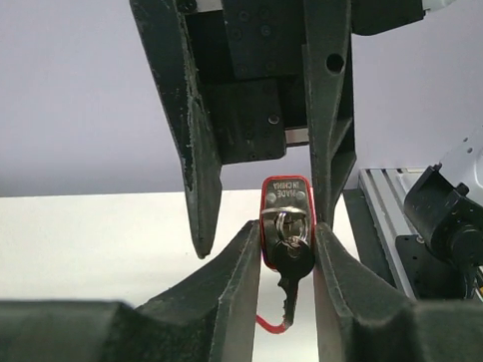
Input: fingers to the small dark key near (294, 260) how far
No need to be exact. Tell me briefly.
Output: It's 0.03 metres.
